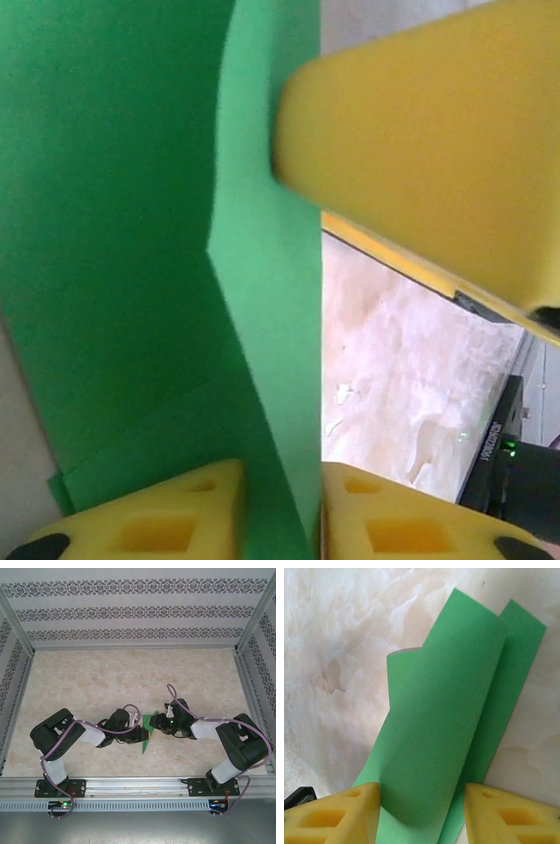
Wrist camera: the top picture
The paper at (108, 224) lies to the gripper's left.
